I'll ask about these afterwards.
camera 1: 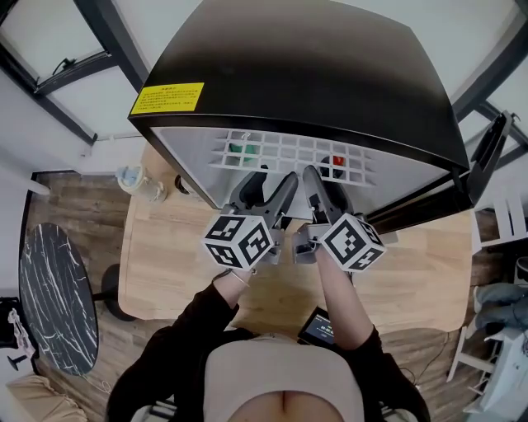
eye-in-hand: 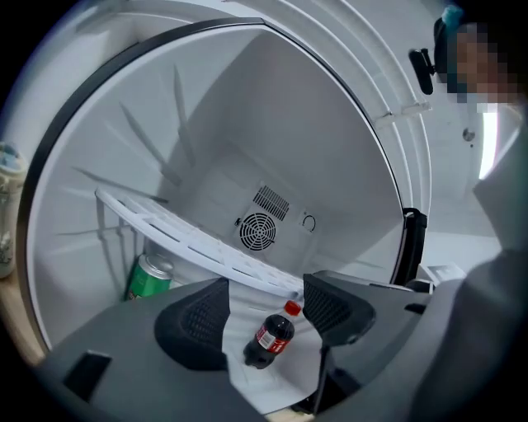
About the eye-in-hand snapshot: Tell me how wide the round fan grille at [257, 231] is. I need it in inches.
3.1

